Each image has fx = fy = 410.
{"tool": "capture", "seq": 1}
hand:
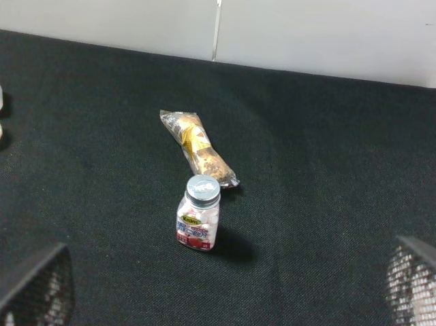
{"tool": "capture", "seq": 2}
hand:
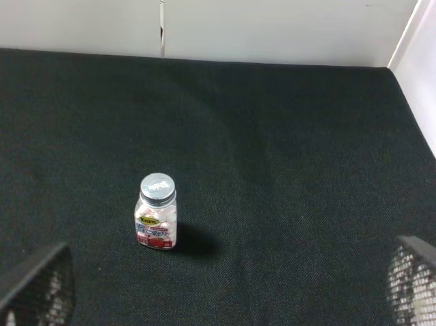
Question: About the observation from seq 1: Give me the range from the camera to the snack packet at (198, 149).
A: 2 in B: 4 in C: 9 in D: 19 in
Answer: D

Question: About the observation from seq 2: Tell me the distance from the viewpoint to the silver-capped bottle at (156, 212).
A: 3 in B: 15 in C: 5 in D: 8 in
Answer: B

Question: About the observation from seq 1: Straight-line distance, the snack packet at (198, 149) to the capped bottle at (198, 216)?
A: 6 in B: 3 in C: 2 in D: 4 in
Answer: D

